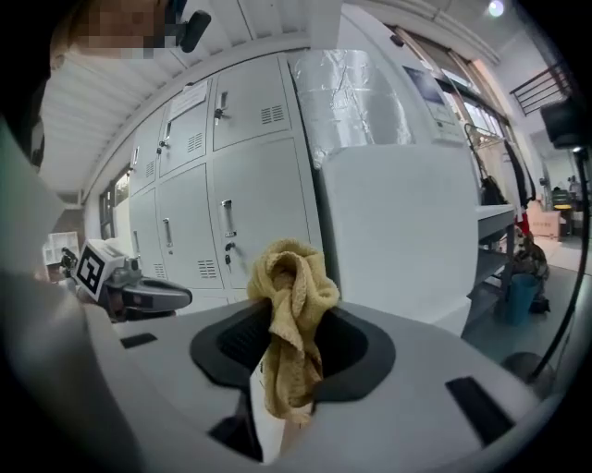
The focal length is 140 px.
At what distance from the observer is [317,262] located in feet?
0.314

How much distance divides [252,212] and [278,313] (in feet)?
1.107

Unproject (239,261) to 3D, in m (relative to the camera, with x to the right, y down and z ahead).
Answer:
(-0.166, 0.090, 0.401)

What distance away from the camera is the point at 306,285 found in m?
0.085

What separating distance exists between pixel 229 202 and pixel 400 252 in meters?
0.483

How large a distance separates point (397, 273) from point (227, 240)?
48.0 cm

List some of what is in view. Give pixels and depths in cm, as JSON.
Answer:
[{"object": "lockers", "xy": [246, 207], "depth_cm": 38.6}, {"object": "cloth", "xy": [290, 318], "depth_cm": 8.2}]

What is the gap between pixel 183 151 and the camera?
1.306ft

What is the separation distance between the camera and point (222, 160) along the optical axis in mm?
383

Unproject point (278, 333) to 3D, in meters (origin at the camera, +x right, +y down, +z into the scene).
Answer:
(-0.010, 0.067, 0.079)

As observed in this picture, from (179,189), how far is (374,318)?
605mm

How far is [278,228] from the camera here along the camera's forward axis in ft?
1.248

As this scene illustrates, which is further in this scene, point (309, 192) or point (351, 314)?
point (309, 192)

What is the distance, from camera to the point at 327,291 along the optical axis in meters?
0.087

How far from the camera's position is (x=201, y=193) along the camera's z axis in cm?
40.0

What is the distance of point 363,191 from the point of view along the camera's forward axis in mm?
290

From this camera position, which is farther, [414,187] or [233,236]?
[233,236]
